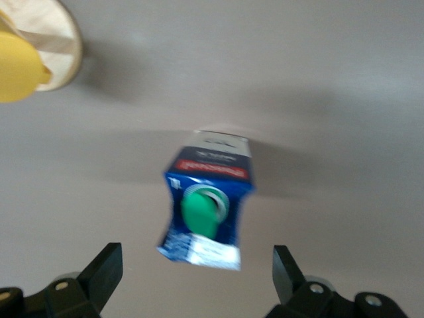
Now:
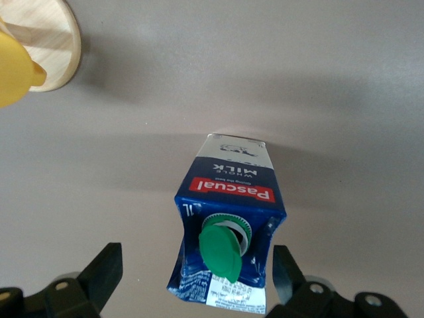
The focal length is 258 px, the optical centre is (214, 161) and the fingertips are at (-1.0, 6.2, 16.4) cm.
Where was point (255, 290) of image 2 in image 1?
[229, 249]
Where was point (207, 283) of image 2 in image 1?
[191, 245]
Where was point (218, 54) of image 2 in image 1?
[205, 60]
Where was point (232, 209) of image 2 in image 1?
[212, 182]
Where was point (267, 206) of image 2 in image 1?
[241, 181]
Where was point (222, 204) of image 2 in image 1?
[203, 179]
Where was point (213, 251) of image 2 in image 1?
[193, 213]
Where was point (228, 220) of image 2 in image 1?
[208, 191]
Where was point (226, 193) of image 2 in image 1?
[207, 171]
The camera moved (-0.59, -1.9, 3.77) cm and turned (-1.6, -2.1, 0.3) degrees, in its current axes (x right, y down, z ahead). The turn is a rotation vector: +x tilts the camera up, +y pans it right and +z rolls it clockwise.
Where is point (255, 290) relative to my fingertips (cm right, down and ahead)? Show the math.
Same point in image 1: (229, 249)
Lens distortion: small
With the camera's turn undone = (229, 249) rotated by (1.6, 2.1, -0.3) degrees = (239, 241)
Parallax in y = 241 − 290 = -49 px
Pixels from centre = 241 − 161 = 80 px
Depth = (focal length × move down − pixels from centre × move ahead) / parallax = (258 × (-1.9) − 80 × 3.77) / (-49) = (-490.2 − 301.6) / (-49) = -791.8 / (-49) = 16.2 cm
Right of the camera = (x − centre x) × depth / focal length = (255 − 214) × 16.2 / 258 = 2.6 cm
Down from the camera = (y − centre y) × depth / focal length = (290 − 161) × 16.2 / 258 = 8.1 cm
From the fingertips = (right, down, depth) − fingertips = (2.6, 8.1, 16.2) − (-1.0, 6.2, 16.4) = (3.6, 1.9, -0.2) cm
Would closing now pinch that exact spot? no
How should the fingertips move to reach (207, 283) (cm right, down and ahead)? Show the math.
Same point in image 1: (191, 245)
Lens distortion: small
With the camera's turn undone = (191, 245) rotated by (1.6, 2.1, -0.3) degrees = (201, 237)
Parallax in y = 237 − 283 = -46 px
Pixels from centre = 237 − 161 = 76 px
Depth = (focal length × move down − pixels from centre × move ahead) / parallax = (258 × (-1.9) − 76 × 3.77) / (-46) = (-490.2 − 286.52) / (-46) = -776.72 / (-46) = 16.9 cm
Right of the camera = (x − centre x) × depth / focal length = (207 − 214) × 16.9 / 258 = -0.5 cm
Down from the camera = (y − centre y) × depth / focal length = (283 − 161) × 16.9 / 258 = 8.0 cm
From the fingertips = (right, down, depth) − fingertips = (-0.5, 8.0, 16.9) − (-1.0, 6.2, 16.4) = (0.5, 1.8, 0.5) cm
Would closing now pinch that exact spot? no
